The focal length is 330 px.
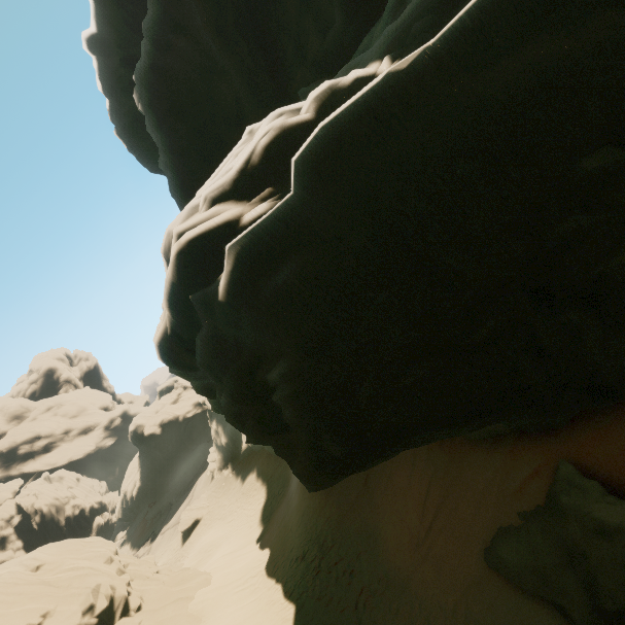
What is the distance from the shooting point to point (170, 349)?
8.20 metres

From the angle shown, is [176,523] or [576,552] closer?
[576,552]

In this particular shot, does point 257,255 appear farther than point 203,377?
No

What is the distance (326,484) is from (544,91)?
815 centimetres

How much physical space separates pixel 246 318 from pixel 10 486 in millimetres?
75221

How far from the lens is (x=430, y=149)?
13.6 feet

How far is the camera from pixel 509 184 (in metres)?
4.36

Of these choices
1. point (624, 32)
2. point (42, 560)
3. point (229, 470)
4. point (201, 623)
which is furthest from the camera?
point (229, 470)

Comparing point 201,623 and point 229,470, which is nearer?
point 201,623

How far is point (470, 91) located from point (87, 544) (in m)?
27.4

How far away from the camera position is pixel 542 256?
469cm

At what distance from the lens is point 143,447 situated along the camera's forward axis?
46.6 m

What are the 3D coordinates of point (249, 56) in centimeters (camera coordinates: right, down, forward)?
(-350, -1424, 1840)

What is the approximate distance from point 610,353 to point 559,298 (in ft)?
4.00

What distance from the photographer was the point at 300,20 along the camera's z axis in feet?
60.7

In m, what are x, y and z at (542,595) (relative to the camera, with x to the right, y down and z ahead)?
(4.40, 5.43, 6.27)

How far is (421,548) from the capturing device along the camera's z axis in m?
9.21

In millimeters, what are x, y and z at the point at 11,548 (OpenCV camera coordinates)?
(-43075, 33794, 47199)

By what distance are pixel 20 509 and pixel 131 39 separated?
67708 mm

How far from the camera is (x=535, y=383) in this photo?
5.57 m

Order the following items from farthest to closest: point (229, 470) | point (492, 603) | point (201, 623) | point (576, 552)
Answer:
point (229, 470) → point (201, 623) → point (492, 603) → point (576, 552)

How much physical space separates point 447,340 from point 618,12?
4156 mm

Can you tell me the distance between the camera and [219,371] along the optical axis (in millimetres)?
6549
